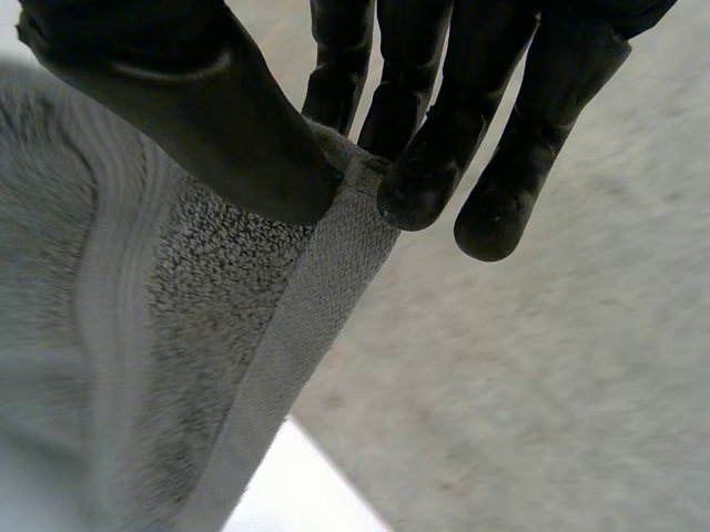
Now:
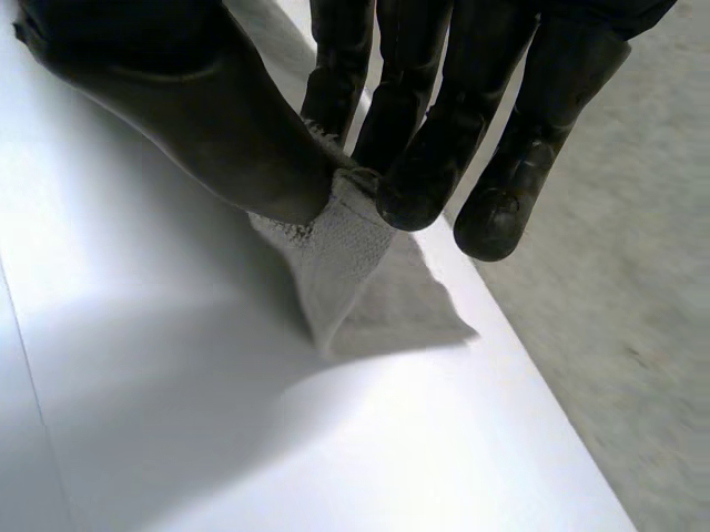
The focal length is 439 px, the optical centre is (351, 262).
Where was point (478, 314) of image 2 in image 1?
[316, 493]
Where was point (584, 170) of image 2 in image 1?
[372, 343]
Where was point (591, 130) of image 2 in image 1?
[369, 311]
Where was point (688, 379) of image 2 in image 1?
[490, 500]
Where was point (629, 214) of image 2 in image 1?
[412, 373]
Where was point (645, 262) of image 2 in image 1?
[433, 409]
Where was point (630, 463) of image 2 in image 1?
out of view
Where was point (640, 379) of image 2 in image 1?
[460, 509]
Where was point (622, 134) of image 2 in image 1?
[390, 312]
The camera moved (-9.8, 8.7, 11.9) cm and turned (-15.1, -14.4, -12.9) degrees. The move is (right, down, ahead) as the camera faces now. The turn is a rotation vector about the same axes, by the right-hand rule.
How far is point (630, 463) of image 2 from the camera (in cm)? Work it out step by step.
Same point in image 1: out of view, so can't triangulate
Depth by eye ≈ 51.7 cm
